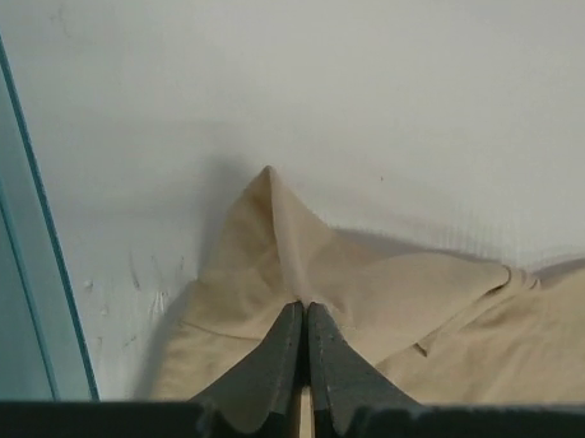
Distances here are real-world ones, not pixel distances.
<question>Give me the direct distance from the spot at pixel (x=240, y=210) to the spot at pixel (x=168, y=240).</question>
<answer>Around 3.6 cm.</answer>
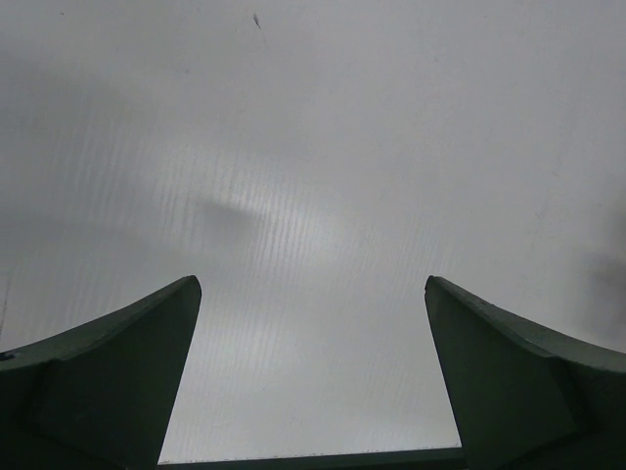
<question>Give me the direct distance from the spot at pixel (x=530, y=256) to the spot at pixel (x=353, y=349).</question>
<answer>Around 19.1 cm.</answer>
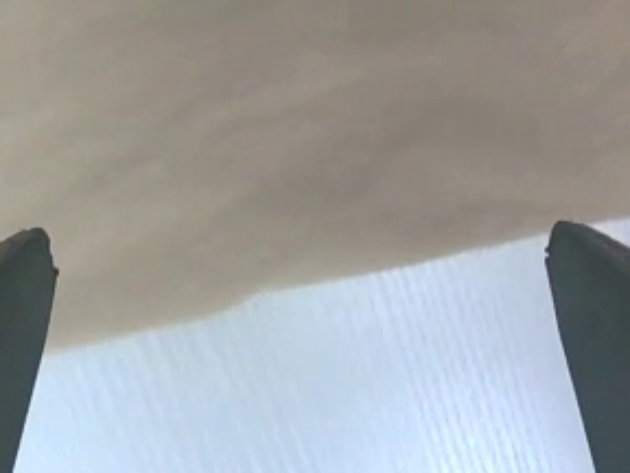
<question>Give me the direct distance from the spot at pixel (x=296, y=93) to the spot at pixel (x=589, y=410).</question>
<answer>Around 13.2 cm.</answer>
